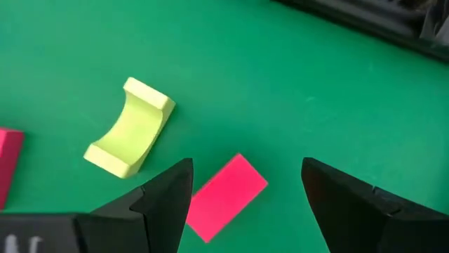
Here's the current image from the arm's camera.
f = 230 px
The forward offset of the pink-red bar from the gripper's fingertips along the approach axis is 3 cm.
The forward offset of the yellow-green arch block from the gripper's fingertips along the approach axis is 5 cm.
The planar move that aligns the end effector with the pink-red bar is 1 cm left and 4 cm down.
